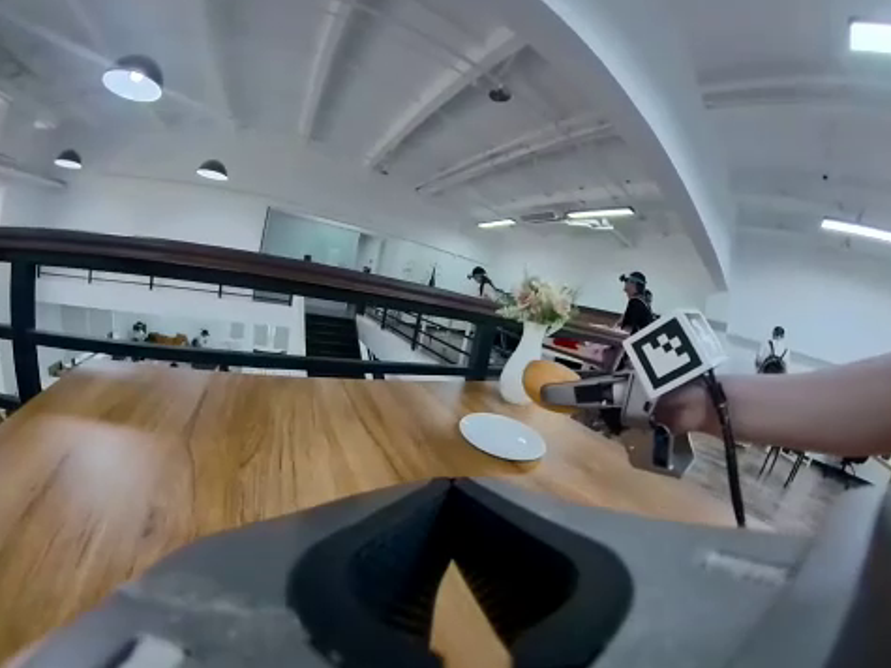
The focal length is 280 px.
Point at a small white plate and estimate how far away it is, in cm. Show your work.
Pixel: (496, 434)
Opposite edges: (460, 422), (545, 451)
Size in the image = √((545 − 460)² + (451 − 422)²) = 90 px
Physical size ≈ 15.6 cm
Distance from the camera = focal length × physical size / size in the image = 280 × 15.6 / 90 = 48.5 cm
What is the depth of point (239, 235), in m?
4.454
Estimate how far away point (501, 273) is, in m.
5.537
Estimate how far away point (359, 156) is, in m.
5.108
